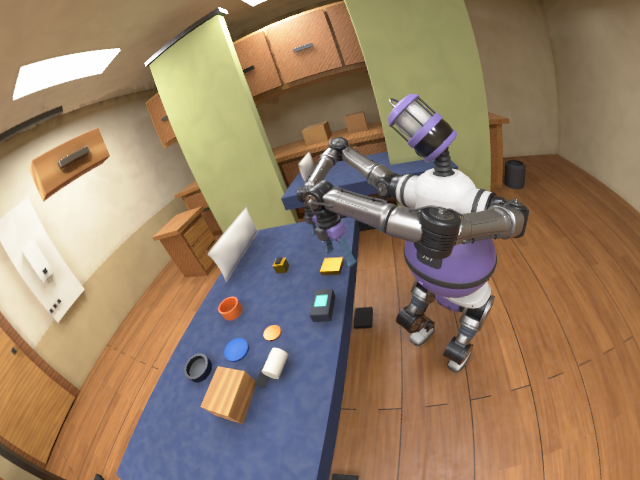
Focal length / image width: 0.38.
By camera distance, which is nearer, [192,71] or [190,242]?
[192,71]

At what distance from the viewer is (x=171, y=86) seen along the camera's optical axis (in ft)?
6.63

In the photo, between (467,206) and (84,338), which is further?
(84,338)

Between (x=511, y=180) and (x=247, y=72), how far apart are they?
3751 millimetres

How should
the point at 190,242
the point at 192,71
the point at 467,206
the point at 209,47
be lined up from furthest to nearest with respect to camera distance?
the point at 190,242 → the point at 192,71 → the point at 209,47 → the point at 467,206

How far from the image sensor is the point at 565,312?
107.2 centimetres

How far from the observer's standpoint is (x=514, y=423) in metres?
0.75

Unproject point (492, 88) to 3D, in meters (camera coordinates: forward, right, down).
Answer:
(2.742, 2.889, -2.537)

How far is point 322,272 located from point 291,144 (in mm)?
2975

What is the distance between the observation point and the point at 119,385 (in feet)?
5.46

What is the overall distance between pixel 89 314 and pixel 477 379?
430.4 centimetres

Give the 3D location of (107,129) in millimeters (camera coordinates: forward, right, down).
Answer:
(2602, -3536, -1839)

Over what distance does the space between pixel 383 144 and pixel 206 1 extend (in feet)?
9.07

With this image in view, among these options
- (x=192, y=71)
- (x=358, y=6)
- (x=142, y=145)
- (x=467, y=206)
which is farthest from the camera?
(x=142, y=145)

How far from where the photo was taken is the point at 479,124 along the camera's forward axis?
5.906 feet

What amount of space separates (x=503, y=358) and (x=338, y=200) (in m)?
1.51

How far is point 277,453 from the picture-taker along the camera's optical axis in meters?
0.53

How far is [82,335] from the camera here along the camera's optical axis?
6.390 ft

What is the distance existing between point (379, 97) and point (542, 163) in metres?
3.51

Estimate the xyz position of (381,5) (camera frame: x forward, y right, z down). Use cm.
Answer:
(134.3, 53.6, -204.4)

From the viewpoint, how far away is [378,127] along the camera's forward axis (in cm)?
288.3

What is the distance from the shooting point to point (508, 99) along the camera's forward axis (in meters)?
2.75

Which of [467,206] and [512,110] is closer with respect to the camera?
[467,206]
